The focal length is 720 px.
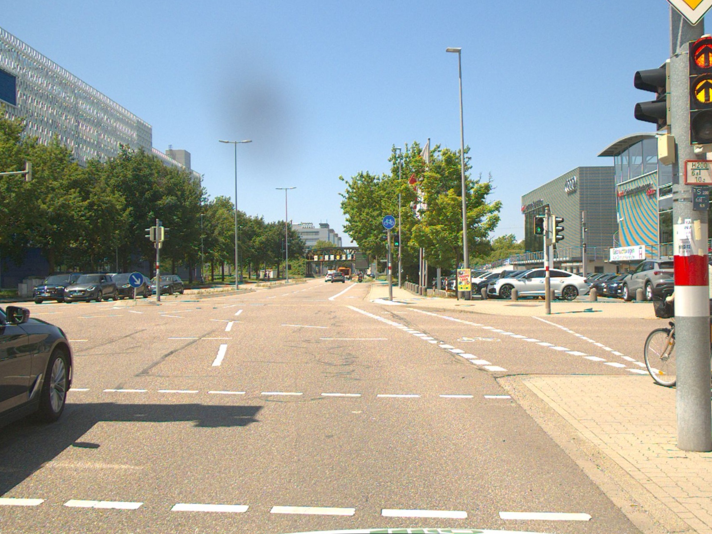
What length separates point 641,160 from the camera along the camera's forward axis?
56.7 m

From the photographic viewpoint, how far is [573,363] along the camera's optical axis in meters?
11.0

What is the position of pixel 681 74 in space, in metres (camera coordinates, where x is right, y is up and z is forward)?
(2.75, 1.56, 5.95)

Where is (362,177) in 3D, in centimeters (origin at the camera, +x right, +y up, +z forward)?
(59, 780, 6549)

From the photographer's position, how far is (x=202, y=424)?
272 inches

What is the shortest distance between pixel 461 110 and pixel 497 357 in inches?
787

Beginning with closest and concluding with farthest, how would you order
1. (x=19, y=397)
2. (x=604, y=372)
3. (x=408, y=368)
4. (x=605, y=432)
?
(x=19, y=397)
(x=605, y=432)
(x=604, y=372)
(x=408, y=368)

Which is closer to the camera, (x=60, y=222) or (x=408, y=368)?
(x=408, y=368)

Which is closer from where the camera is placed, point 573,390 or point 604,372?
point 573,390

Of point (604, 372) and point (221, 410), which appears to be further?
point (604, 372)

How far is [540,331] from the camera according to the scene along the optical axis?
16.2 meters

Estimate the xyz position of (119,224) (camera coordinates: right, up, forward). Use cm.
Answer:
(-2254, 387, 6947)

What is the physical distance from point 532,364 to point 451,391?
9.33ft

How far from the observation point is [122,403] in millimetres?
8010

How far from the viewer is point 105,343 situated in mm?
14259

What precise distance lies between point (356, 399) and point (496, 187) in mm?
26109

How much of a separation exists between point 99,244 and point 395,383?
74575 millimetres

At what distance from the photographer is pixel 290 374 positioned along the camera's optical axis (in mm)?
10037

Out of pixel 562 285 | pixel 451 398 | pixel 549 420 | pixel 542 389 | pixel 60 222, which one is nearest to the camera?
pixel 549 420

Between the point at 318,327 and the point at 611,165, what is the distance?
64.2 metres

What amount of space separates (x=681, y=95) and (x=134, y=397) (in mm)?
6348

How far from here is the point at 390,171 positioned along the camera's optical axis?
66.8 m

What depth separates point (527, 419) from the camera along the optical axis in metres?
7.09
